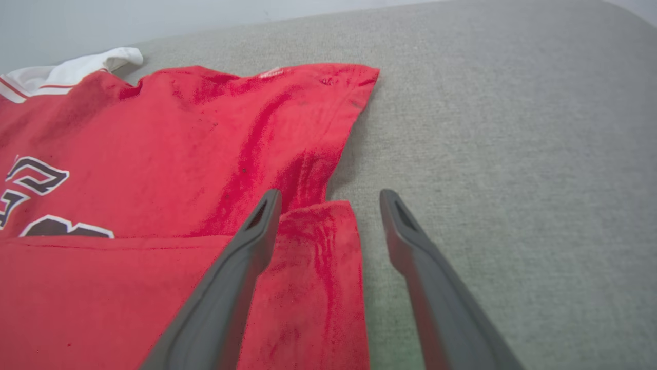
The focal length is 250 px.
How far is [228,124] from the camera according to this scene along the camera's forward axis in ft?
0.59

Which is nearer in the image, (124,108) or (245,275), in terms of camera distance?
(245,275)

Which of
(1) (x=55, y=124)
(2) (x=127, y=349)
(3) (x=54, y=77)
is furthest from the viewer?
(3) (x=54, y=77)

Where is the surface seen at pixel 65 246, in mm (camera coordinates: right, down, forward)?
(-154, 37, 140)

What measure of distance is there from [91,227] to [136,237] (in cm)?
3.6

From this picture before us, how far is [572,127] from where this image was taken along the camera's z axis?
5.98 inches

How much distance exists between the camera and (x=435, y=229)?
5.03 inches

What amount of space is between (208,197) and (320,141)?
72mm

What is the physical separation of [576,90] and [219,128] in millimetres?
255

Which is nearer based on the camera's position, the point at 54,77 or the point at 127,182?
the point at 127,182

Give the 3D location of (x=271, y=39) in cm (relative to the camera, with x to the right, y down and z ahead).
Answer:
(-5.9, -15.1, 26.3)

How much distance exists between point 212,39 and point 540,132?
326 millimetres

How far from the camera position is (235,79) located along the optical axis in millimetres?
206

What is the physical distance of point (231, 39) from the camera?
279 mm

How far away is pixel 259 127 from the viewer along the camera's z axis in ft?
0.54

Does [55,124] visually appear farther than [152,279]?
Yes

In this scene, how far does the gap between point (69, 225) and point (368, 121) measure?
205 mm

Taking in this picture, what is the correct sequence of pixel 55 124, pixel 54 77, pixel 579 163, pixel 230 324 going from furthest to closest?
pixel 54 77, pixel 55 124, pixel 579 163, pixel 230 324

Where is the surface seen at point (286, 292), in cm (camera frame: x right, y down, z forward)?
(-1.8, 4.9, 11.3)

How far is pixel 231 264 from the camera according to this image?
72mm

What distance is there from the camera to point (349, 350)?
9.8cm

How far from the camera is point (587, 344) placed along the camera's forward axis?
9.7cm

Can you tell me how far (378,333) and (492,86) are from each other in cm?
18.1
